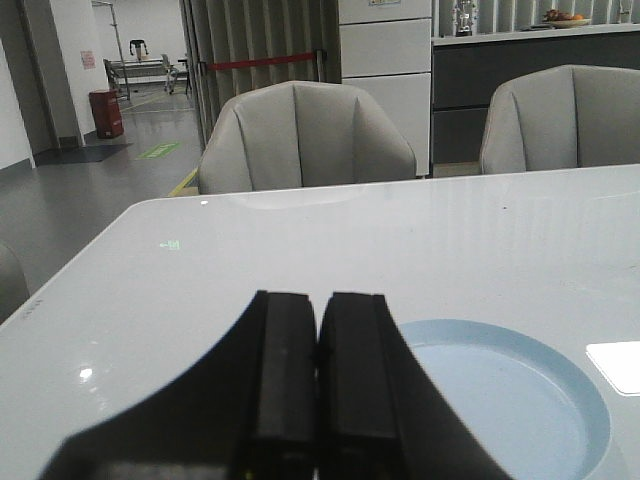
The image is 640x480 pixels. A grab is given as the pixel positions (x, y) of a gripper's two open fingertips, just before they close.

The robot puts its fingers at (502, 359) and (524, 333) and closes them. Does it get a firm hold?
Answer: Yes

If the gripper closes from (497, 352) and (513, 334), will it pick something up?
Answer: Yes

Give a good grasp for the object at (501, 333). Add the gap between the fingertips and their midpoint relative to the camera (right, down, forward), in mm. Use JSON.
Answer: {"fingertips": [[496, 360], [519, 328]], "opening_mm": 55, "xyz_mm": [160, 108, 422]}

